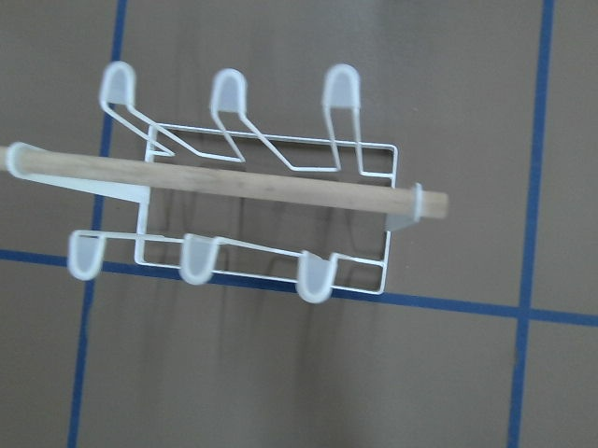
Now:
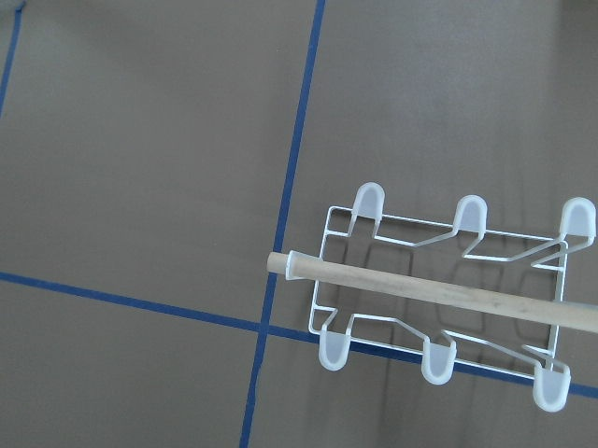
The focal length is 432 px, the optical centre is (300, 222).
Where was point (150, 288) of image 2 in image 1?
out of view
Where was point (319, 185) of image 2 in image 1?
[143, 102]
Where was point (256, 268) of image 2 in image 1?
[80, 199]
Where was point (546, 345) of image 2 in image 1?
[381, 258]
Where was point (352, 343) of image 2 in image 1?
hidden
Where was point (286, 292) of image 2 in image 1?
[114, 224]
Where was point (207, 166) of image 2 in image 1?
[20, 89]
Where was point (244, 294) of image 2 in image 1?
[68, 229]
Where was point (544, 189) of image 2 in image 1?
[377, 92]
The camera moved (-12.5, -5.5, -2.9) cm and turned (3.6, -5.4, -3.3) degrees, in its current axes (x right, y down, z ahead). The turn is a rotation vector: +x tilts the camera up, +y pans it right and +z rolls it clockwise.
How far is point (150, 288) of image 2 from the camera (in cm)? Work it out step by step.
In image 1: out of view, so can't triangulate
Estimated depth: about 48.9 cm
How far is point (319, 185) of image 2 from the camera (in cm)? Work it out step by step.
In image 1: (143, 102)
Lens distortion: small
Without the rotation = (143, 102) rotated by (-3.6, 5.4, 3.3) degrees = (196, 126)
Shift in x = 196 - 319 = -123 px
Pixels from centre = 196 - 300 = -104 px
Depth = (focal length * move right - pixels from centre * move ahead) / shift = (432 * (-12.5) - (-104) * (-2.9)) / (-123) = (-5400 - 301.6) / (-123) = -5701.6 / (-123) = 46.4 cm
